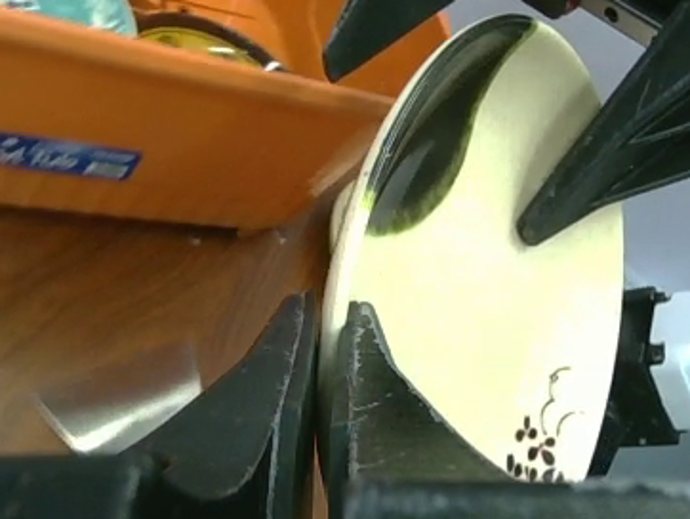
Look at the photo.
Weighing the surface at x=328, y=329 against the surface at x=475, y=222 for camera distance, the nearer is the surface at x=328, y=329.
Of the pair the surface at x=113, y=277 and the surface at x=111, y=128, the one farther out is the surface at x=113, y=277.
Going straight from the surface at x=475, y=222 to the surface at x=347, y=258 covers 6.6 cm.
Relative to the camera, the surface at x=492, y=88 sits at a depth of 17.9 cm.
